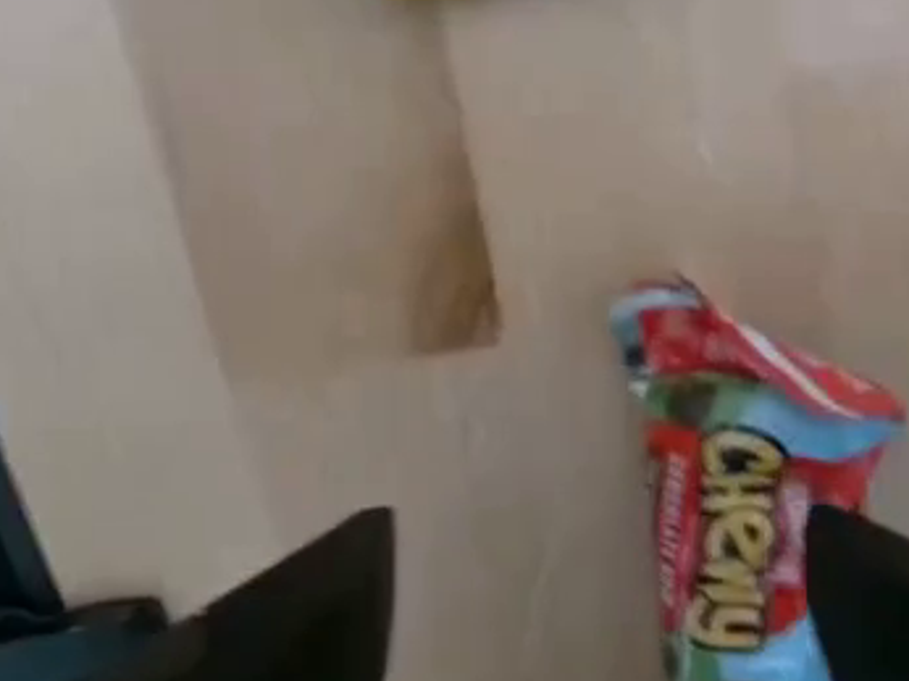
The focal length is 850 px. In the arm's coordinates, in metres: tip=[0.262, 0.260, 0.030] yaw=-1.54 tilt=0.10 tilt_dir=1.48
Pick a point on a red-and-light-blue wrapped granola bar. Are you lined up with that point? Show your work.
Red-and-light-blue wrapped granola bar: pixel (744, 550)
Spot straight below the gripper: (600, 437)
Error right in the image: about 0.021 m
Error up in the image: about -0.006 m
Image right, in the arm's axes = (cos(yaw), sin(yaw)) = (cos(-1.54), sin(-1.54)) = (0.031, -1.000)
Image up, in the arm's axes = (-sin(yaw), cos(yaw)) = (1.000, 0.031)
Move = error right * image right + error up * image up = 0.021 * (0.031, -1.000) + (-0.006) * (1.000, 0.031) = (-0.005, -0.021) m
New position = tip + move = (0.262, 0.260) + (-0.005, -0.021) = (0.257, 0.239) m
Length of the move = sqrt((-0.005)^2 + (-0.021)^2) = 0.022 m
Lined up (within 0.02 m)? 0.022 >= 0.02, so no
